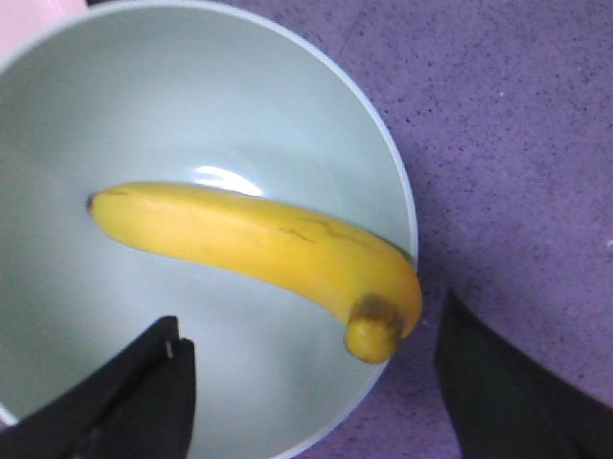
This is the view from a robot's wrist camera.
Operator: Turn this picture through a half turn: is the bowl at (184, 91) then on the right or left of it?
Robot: right
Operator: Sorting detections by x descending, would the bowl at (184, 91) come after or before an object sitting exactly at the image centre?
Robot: after
